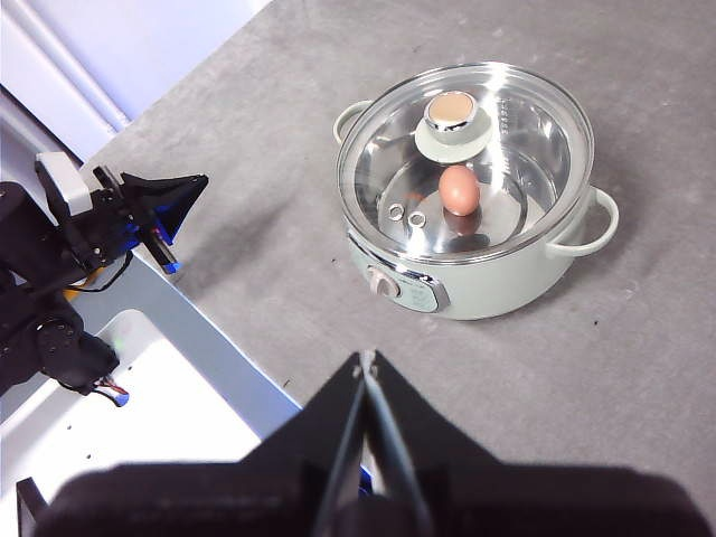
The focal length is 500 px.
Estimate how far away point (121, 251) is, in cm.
49.4
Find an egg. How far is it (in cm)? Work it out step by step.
Position in the image: (459, 187)
Edges: (439, 190), (479, 190)
Span in pixels = 479 - 439 = 40 px
Real span: about 4.0 cm
Distance from the camera = focal length * real span / span in pixels = 500 * 4.0 / 40 = 50.0 cm
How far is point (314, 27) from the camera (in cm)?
84.7
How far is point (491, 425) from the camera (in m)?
0.478
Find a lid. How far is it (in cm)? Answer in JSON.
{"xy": [384, 161], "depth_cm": 55.9}
